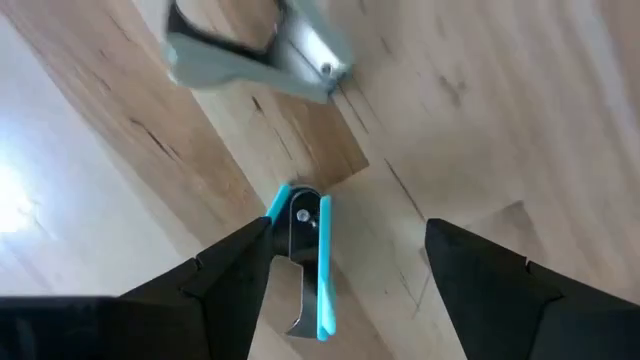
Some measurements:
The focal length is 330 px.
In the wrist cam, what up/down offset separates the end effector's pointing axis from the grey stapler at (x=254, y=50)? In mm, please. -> Offset is 60 millimeters up.
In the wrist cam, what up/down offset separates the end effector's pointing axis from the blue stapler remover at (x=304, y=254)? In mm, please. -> Offset is 12 millimeters down.
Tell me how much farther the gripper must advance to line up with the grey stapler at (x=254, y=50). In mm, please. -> About 10 millimeters.
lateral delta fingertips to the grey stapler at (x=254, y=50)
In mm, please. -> Approximately 31 millimeters left.
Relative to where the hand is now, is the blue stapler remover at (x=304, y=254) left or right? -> Hmm, left.
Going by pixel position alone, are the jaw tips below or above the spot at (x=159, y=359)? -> The jaw tips appear above the spot at (x=159, y=359) in the picture.
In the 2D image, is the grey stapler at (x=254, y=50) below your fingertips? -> No.
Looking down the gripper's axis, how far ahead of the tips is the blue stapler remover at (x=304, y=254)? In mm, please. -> It's 10 millimeters.
